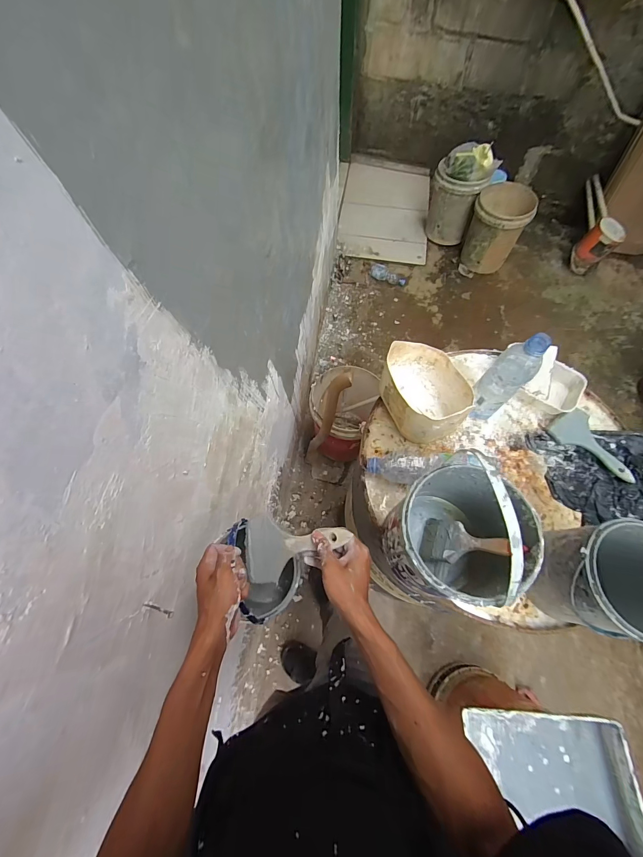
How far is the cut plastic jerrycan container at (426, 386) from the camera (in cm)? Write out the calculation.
Endpoints: (421, 343), (421, 444)
Actual span ≈ 20.2 cm
Span in the image = 444 - 343 = 101 px
Focal length ≈ 340 px
Distance = focal length * actual span / span in the image = 340 * 20.2 / 101 = 68.0 cm
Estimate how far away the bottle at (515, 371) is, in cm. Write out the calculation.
Endpoints: (549, 336), (469, 417)
Actual span ≈ 21.0 cm
Span in the image = sqrt((549 - 469)^2 + (417 - 336)^2) = 114 px
Distance = focal length * actual span / span in the image = 340 * 21.0 / 114 = 62.6 cm
